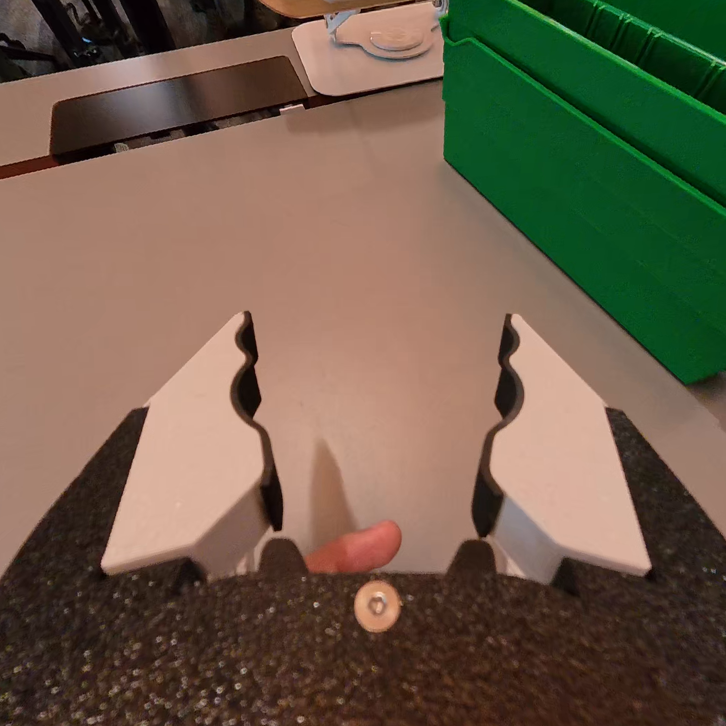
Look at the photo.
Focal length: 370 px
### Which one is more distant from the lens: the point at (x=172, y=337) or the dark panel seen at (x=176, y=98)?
dark panel seen at (x=176, y=98)

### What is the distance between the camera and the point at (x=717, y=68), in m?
0.195

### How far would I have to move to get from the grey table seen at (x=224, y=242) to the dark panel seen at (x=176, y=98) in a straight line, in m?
0.225

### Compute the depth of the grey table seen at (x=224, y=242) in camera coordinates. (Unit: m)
0.302

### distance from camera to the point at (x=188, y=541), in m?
0.064

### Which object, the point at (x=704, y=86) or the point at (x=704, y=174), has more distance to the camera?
point at (x=704, y=86)

